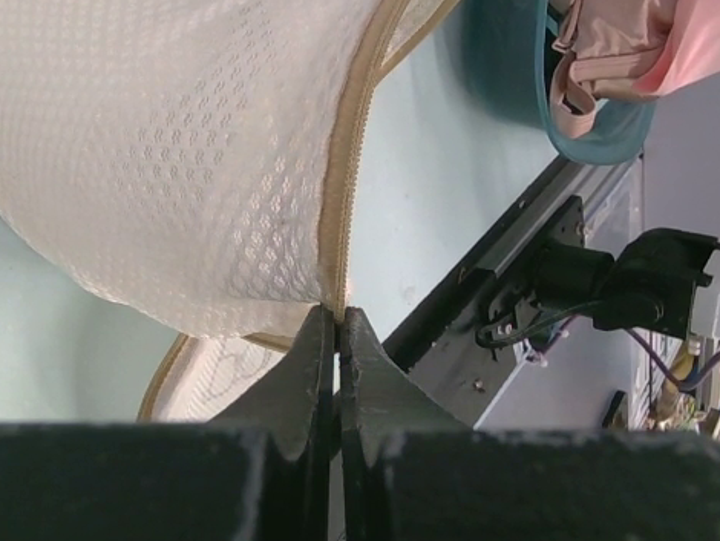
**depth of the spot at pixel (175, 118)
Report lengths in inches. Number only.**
5.8

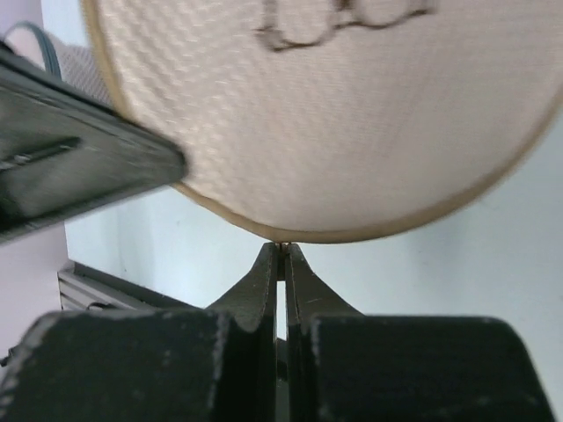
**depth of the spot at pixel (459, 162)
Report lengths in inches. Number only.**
4.8

